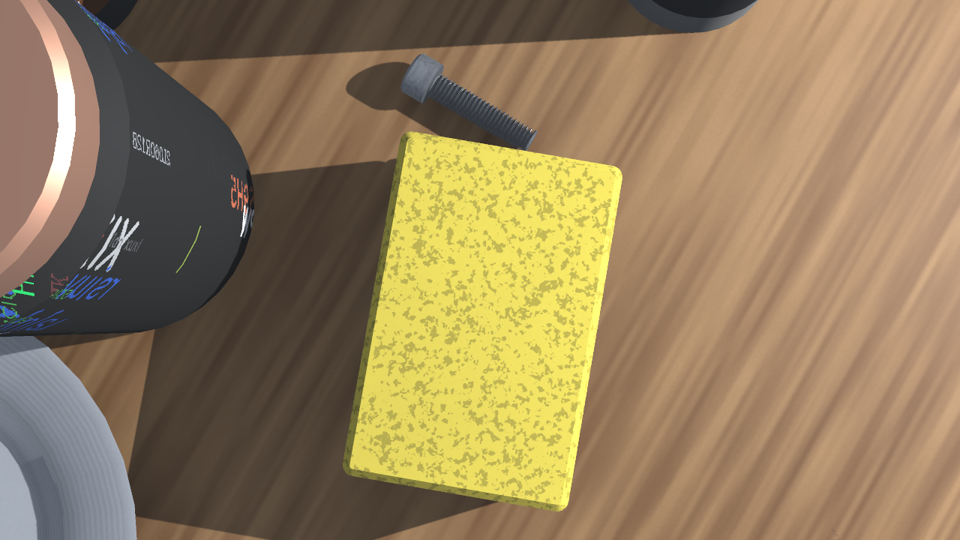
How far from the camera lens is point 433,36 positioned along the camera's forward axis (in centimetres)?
30.1

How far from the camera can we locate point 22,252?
0.554 ft

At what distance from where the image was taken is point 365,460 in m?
0.255

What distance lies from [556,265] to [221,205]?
85 mm

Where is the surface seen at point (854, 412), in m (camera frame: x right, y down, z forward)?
(0.108, 0.041, 0.295)

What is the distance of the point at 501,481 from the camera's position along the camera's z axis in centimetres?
25.4

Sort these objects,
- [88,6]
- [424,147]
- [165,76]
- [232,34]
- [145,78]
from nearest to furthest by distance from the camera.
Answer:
[145,78] < [165,76] < [424,147] < [88,6] < [232,34]

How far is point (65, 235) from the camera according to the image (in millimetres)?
179

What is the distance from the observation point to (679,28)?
298 millimetres

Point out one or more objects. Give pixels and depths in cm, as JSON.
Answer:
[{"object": "bolt", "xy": [462, 102], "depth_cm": 29.0}]

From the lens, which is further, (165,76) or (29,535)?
(29,535)

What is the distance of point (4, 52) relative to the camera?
0.169 m

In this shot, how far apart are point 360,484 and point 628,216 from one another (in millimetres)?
109

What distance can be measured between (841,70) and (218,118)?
179mm

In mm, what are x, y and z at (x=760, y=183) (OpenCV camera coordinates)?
(81, -25, 299)

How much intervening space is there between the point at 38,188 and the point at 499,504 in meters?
0.169

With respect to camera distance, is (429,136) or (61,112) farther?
(429,136)

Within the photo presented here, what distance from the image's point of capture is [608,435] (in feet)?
0.968
